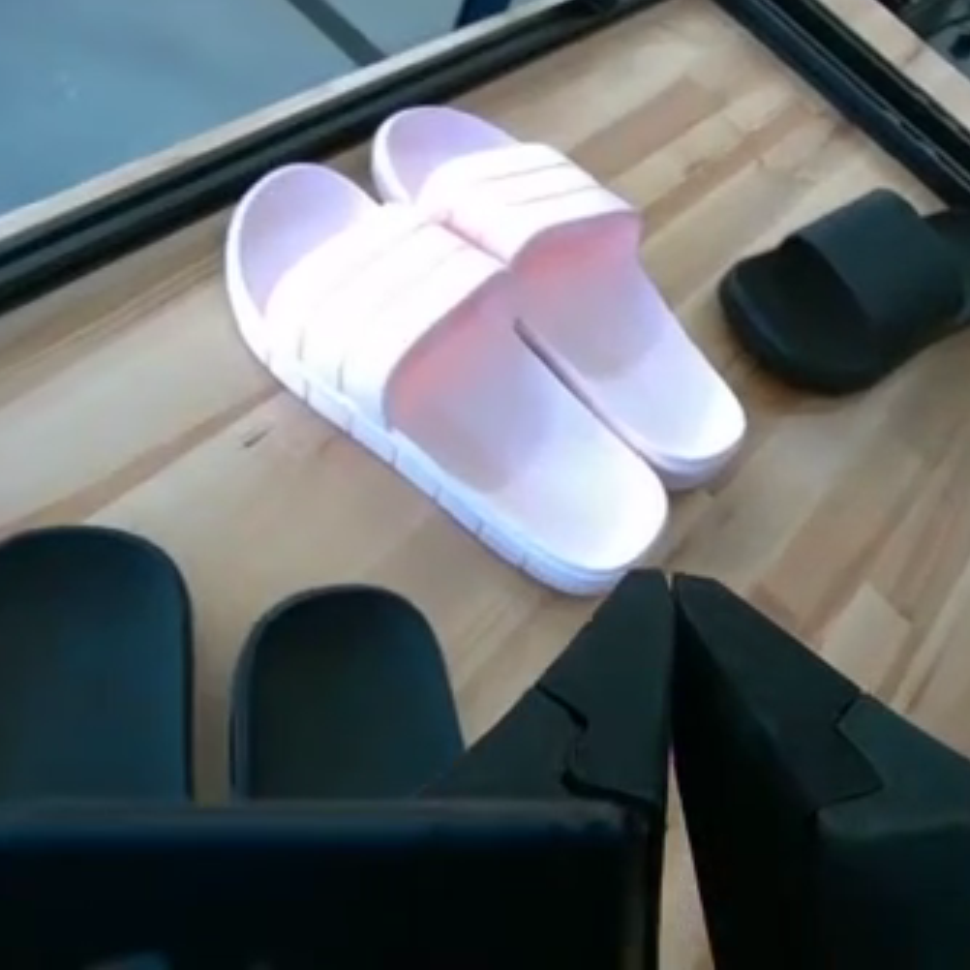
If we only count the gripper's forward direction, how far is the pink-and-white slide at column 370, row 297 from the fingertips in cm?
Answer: 30.1 cm
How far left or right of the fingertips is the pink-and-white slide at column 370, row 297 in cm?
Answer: 10.8 cm left
